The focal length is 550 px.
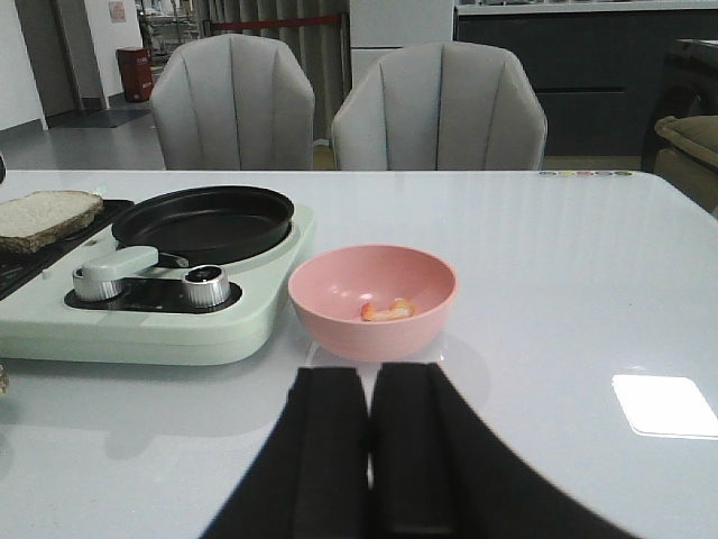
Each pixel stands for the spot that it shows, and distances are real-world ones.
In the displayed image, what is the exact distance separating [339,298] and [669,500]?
0.269 m

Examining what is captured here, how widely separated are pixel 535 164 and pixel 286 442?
1182mm

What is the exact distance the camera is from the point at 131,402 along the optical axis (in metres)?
0.397

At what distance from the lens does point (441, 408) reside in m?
0.094

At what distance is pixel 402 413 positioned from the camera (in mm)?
96

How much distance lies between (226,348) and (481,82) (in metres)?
1.054

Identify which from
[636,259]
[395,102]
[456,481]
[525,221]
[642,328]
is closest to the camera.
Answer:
[456,481]

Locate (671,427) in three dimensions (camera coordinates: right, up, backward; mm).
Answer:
(204, -110, -360)

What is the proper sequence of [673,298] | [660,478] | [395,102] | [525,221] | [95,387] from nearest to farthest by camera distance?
1. [660,478]
2. [95,387]
3. [673,298]
4. [525,221]
5. [395,102]

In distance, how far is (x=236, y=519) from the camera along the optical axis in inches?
2.69

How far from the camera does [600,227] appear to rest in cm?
66.5

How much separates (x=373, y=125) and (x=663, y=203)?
0.711 meters

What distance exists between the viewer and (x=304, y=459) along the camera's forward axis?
8.2 centimetres

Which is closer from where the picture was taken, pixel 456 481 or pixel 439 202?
pixel 456 481

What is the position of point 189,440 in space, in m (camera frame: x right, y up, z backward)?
(-0.109, -0.120, -0.362)

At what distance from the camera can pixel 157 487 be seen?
1.077 feet

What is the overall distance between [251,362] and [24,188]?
0.646 meters

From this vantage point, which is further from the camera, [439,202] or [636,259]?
[439,202]

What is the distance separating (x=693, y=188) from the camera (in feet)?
4.557

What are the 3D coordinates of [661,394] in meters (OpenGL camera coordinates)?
(0.213, -0.096, -0.389)

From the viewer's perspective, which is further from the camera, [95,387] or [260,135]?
[260,135]

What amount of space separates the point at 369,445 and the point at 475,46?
1336 mm

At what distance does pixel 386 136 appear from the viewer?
1313mm
